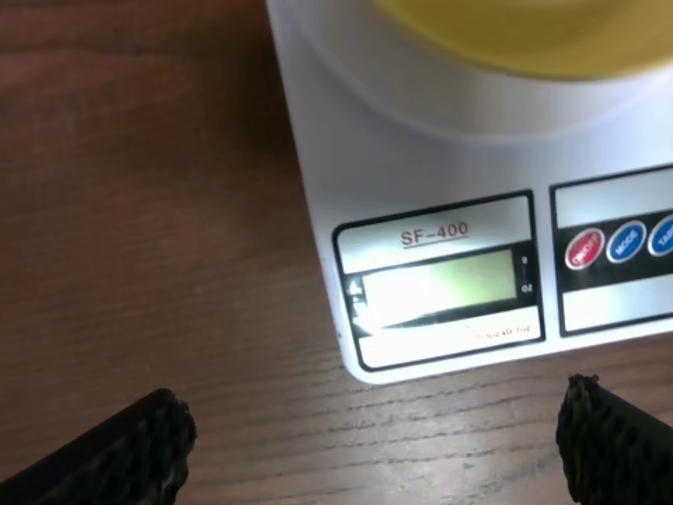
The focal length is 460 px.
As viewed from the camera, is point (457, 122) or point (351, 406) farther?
point (351, 406)

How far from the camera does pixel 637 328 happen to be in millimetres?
155

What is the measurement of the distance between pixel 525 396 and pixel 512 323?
1.58 inches

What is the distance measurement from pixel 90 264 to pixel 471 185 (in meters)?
0.145

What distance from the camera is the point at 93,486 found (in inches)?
2.65

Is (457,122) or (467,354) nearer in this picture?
(457,122)

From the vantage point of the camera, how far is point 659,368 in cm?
17.0

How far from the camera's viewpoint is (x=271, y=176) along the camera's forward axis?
17.1 cm

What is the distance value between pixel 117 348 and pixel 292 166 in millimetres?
100

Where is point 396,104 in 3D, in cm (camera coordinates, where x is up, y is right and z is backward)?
(4.4, 1.8, -13.4)

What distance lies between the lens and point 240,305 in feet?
0.589

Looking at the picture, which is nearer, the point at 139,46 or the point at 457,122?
the point at 457,122

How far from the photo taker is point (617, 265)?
5.88 inches

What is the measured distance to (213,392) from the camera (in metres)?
0.186

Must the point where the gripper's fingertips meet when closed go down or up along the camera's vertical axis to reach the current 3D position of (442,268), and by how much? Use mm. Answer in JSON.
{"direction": "up", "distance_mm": 28}

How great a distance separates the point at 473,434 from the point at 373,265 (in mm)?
86

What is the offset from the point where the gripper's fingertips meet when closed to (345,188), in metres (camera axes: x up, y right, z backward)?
(0.055, -0.004, -0.054)

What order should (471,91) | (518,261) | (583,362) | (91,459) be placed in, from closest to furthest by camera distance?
(91,459)
(471,91)
(518,261)
(583,362)

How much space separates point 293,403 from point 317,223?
0.078 m

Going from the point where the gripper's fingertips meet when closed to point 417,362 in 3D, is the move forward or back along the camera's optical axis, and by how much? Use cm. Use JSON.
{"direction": "forward", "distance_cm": 6.8}

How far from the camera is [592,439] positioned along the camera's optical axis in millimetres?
80

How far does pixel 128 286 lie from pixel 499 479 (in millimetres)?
168

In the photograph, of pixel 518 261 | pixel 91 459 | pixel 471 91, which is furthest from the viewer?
pixel 518 261

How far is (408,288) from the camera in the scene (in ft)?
0.511

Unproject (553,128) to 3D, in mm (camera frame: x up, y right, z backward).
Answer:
(38, 66, -133)

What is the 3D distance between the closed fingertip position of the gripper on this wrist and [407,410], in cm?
9.4

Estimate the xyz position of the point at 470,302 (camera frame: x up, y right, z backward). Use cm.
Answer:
(-1.7, 4.7, -15.6)
